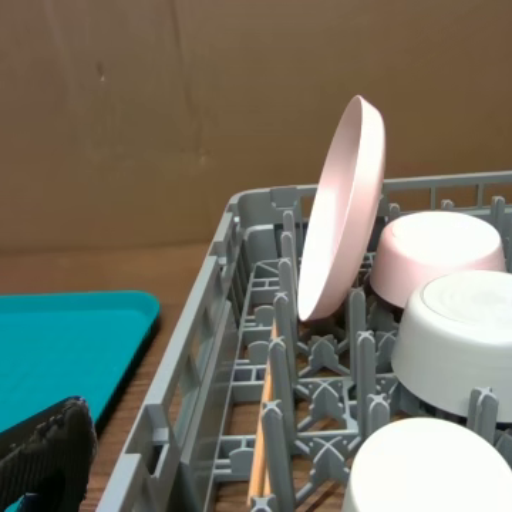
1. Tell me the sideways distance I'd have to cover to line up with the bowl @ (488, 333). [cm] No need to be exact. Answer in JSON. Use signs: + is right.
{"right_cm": 9}
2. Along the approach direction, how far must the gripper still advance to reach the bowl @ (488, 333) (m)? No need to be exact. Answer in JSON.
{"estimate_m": 0.14}
